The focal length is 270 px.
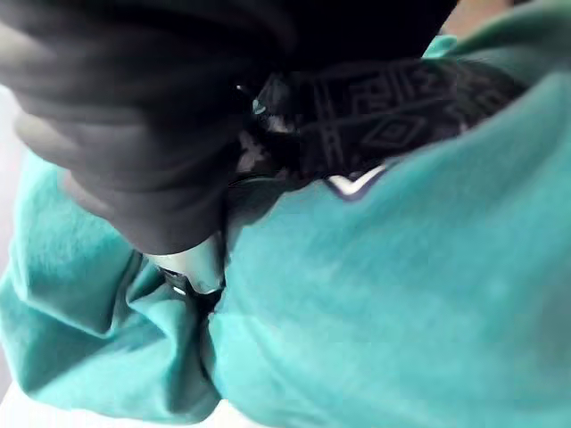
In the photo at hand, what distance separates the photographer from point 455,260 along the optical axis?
7.5 centimetres

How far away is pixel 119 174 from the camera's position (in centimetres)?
6.6

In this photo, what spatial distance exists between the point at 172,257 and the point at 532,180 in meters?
0.10

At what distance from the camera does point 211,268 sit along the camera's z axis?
2.88 inches

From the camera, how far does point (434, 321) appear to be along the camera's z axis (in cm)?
7.6

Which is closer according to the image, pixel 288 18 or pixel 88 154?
pixel 288 18

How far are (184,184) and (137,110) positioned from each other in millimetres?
20

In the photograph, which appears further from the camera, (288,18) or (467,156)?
(467,156)

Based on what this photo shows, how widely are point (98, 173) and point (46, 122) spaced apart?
0.053 ft

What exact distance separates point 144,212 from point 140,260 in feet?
0.13

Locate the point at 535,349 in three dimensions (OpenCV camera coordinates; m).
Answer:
(0.066, 0.032, 0.067)

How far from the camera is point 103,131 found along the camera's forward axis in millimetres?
62

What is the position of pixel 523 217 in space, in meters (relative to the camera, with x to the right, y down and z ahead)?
(0.066, -0.002, 0.072)

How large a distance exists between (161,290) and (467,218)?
88 millimetres

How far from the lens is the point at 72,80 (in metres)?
0.05

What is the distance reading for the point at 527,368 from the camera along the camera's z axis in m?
0.07

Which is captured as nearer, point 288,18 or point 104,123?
point 288,18

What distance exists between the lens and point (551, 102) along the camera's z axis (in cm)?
6.5

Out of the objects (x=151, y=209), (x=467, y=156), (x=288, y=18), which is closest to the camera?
(x=288, y=18)

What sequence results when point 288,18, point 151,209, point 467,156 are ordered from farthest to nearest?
point 467,156, point 151,209, point 288,18

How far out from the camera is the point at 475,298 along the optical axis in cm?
7.4

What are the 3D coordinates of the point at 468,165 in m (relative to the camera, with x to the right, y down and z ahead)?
(0.054, -0.017, 0.077)
